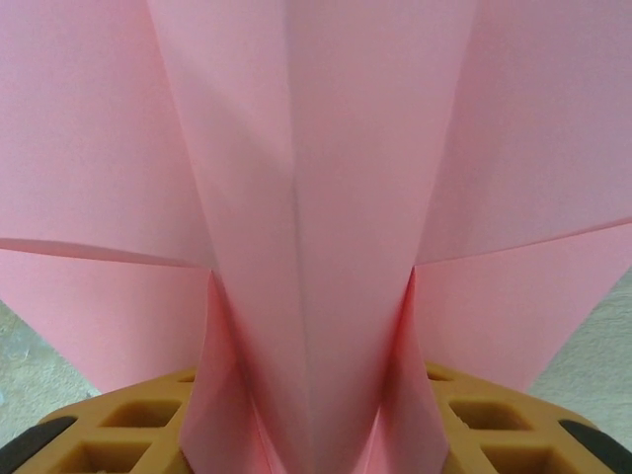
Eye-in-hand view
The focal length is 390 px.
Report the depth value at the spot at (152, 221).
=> 3.2 in
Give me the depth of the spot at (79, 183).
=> 3.1 in
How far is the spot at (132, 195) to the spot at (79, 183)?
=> 0.4 in
